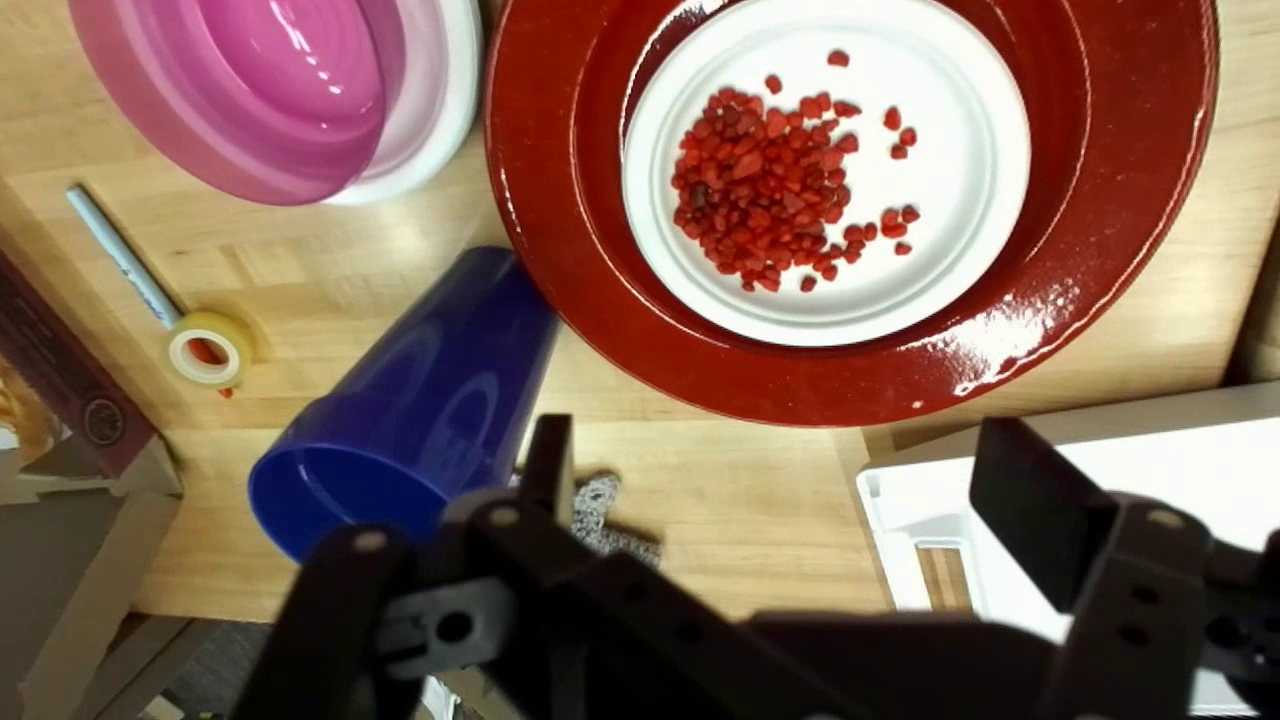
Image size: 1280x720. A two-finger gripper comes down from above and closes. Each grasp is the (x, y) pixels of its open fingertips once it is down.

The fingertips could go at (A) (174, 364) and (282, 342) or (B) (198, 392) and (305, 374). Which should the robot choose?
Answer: A

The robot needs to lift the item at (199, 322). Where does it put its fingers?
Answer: [[178, 289], [233, 396]]

